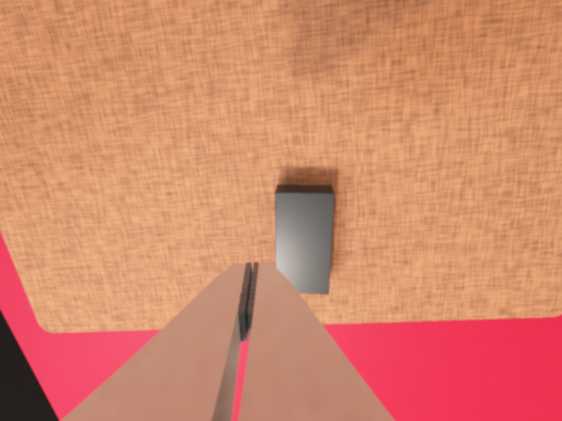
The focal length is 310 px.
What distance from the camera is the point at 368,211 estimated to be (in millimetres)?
220

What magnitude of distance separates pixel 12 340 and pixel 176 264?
473mm

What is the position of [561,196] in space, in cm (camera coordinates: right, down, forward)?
(18.5, -0.9, 20.7)

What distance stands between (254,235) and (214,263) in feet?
0.134

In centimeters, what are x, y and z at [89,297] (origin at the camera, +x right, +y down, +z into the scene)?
(-16.1, 7.3, 26.2)

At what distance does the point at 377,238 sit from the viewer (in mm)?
226

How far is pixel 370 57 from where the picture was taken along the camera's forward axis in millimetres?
188

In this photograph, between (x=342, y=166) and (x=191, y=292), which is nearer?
(x=342, y=166)

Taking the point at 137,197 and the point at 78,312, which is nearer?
the point at 137,197

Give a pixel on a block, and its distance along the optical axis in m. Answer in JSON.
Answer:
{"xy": [304, 235], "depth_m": 0.207}

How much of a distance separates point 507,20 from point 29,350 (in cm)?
44.7

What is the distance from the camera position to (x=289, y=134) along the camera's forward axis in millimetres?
206

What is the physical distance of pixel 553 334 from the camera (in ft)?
0.793

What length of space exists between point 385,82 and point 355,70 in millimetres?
20

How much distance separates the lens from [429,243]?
0.737ft

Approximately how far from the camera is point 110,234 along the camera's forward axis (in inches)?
9.49

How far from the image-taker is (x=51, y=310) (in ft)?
0.887
